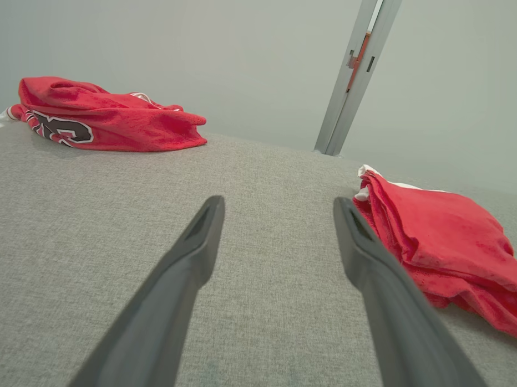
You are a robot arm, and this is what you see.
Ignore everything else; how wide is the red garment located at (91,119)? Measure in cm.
Roughly 6.4 cm
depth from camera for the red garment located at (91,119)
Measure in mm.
Roughly 282 mm
